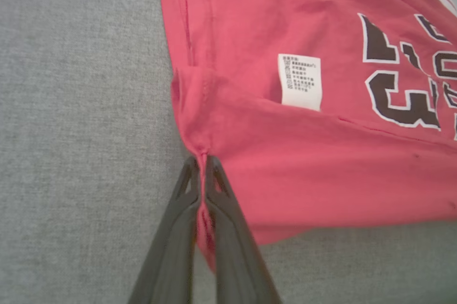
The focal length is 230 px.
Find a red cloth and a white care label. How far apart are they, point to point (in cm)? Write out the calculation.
Red cloth: at (326, 166), depth ≈ 13.3 cm
White care label: at (299, 80), depth ≈ 13.0 cm
Difference in the image plane ≈ 5.2 cm
Depth difference = 13.3 − 13.0 = 0.3 cm
Total distance = √(difference in the image plane² + depth difference²) = √(5.2² + 0.3²) = 5.2 cm
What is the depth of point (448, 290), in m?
0.159
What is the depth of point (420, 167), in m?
0.148
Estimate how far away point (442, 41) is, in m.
0.201
